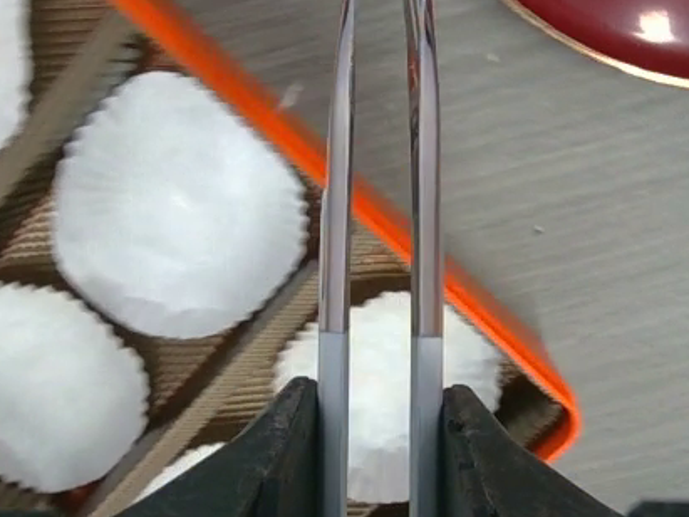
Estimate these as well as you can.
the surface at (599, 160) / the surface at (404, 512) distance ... 17 centimeters.
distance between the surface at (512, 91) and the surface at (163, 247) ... 15 centimeters.
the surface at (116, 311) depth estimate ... 30 centimeters.
